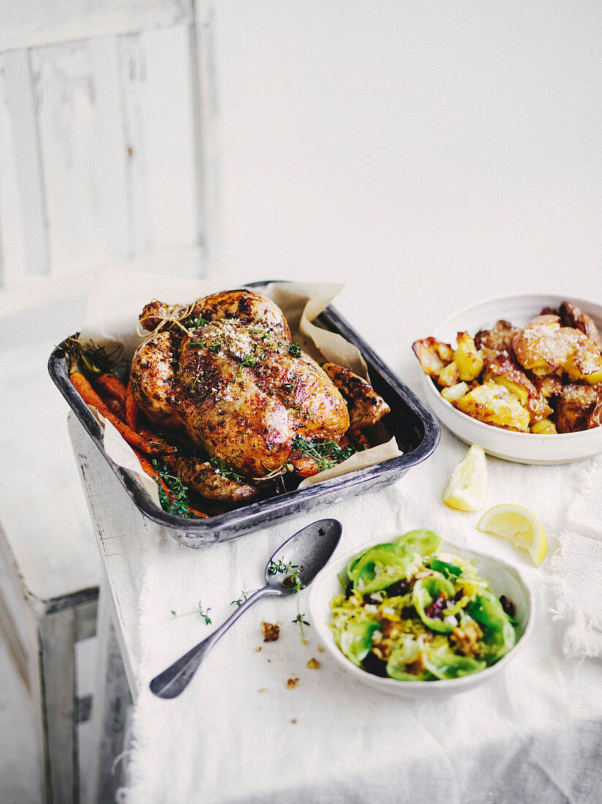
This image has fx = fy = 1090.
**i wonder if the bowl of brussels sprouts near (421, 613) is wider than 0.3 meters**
no

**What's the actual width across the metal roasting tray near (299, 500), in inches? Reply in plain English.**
The breadth of the metal roasting tray near (299, 500) is about 9.9 inches.

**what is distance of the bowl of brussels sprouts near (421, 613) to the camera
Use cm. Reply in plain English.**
The z-distance from the camera to the bowl of brussels sprouts near (421, 613) is 74.3 centimeters.

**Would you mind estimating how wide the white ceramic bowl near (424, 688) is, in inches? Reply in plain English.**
The breadth of the white ceramic bowl near (424, 688) is about 6.0 inches.

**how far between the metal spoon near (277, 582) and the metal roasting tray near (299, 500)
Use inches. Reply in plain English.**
The distance of the metal spoon near (277, 582) from the metal roasting tray near (299, 500) is about 2.7 inches.

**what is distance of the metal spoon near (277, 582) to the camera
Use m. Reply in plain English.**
In this image, the depth of the metal spoon near (277, 582) is roughly 0.833 meters.

